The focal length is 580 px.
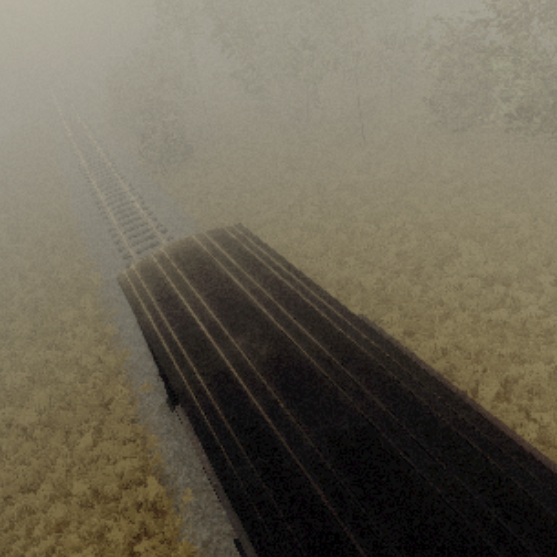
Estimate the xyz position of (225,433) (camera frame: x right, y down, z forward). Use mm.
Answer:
(-836, 2291, 8894)

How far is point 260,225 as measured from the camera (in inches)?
1057

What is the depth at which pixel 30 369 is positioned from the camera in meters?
21.5

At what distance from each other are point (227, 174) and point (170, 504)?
73.0ft

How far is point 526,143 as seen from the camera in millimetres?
26417

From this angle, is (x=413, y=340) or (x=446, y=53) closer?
(x=413, y=340)

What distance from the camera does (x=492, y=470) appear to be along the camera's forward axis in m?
7.41

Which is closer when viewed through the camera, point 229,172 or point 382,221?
point 382,221

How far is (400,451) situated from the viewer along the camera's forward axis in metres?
7.72

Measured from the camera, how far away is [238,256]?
13.3 meters

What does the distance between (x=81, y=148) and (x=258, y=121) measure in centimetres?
1570

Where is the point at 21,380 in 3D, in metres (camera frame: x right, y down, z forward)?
(-9.36, 3.64, 20.55)

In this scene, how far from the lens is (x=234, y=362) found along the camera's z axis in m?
10.1

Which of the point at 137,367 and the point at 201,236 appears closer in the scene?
the point at 201,236

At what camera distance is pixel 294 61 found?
33.1 m

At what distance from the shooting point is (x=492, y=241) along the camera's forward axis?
839 inches

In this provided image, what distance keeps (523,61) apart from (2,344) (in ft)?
75.1

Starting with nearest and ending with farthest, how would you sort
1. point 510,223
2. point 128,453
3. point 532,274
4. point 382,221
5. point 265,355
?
point 265,355, point 128,453, point 532,274, point 510,223, point 382,221

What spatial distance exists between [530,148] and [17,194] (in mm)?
33661

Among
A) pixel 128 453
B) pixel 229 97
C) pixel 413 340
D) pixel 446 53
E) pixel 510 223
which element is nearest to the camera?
pixel 128 453

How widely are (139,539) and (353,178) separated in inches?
768
